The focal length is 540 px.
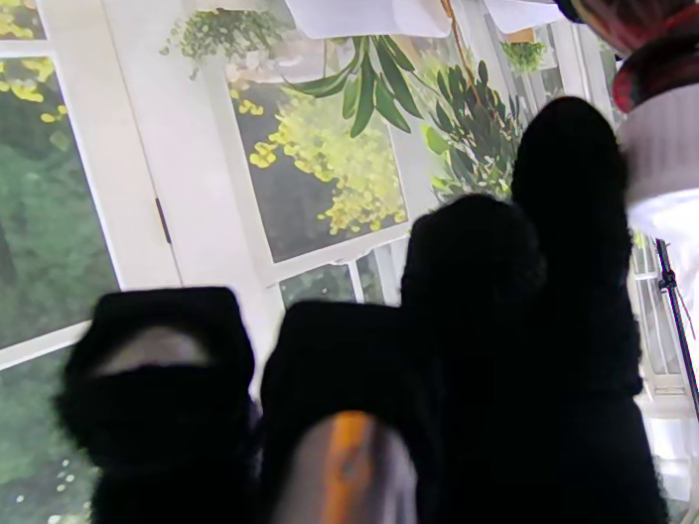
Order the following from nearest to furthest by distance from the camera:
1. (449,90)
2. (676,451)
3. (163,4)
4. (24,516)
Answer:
(24,516), (163,4), (449,90), (676,451)

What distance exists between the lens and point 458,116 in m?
0.76

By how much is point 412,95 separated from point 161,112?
336 mm

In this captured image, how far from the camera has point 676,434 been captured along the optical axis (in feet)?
3.86

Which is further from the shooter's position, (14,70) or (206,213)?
(206,213)

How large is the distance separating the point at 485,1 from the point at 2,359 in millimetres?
842

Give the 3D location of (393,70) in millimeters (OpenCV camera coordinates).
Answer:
(57, -240, 666)

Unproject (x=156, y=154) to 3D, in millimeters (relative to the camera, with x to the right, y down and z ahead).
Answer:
(-158, -91, 467)

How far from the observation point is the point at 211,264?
0.50 m

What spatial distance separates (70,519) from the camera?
42.0 cm

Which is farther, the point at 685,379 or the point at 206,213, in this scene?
the point at 685,379

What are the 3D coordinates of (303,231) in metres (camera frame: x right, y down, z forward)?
(-0.045, -0.032, 0.567)

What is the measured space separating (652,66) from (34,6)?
0.45 metres

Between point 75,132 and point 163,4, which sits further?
point 163,4

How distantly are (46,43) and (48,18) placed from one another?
19 millimetres

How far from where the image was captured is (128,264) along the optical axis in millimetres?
451

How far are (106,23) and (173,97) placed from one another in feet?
0.24

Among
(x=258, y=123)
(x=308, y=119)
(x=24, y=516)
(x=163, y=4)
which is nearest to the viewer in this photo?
(x=24, y=516)

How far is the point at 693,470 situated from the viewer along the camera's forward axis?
1.17 m

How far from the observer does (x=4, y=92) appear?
15.79 inches

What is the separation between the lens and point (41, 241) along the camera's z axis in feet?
1.36

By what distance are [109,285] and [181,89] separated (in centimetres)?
17.5

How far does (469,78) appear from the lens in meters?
0.80
